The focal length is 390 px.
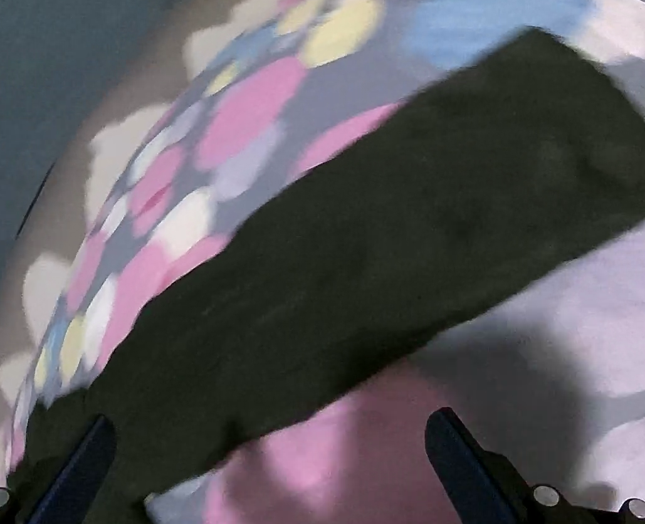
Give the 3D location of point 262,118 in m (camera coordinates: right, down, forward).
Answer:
(-0.055, -0.142, 0.358)

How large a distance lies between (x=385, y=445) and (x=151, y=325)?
21.1 centimetres

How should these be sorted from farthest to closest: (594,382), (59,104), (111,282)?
(59,104), (111,282), (594,382)

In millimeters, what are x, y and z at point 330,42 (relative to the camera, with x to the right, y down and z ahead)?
(14, -221, 343)

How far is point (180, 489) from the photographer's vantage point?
0.582 feet

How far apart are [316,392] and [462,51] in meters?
0.221

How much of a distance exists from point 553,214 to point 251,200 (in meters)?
0.217

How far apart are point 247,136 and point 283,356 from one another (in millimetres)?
255

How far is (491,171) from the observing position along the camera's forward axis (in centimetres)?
15.7

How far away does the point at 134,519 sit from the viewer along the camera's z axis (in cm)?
18.1

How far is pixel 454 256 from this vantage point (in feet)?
0.498

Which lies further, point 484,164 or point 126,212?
point 126,212

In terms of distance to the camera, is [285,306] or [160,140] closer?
[285,306]

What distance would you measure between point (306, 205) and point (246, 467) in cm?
14.7

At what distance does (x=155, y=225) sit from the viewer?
426mm

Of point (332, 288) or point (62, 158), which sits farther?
point (62, 158)

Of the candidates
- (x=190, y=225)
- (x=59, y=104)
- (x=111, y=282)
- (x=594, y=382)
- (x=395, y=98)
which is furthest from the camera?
(x=59, y=104)

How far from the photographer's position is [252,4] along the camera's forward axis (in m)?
0.787

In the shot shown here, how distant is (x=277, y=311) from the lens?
0.199 m

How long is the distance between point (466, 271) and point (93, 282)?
54.3 centimetres

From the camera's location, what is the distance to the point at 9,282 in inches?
26.27

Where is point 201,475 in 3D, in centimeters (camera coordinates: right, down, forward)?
(-6.3, 11.3, 17.5)

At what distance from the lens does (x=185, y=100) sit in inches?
25.06
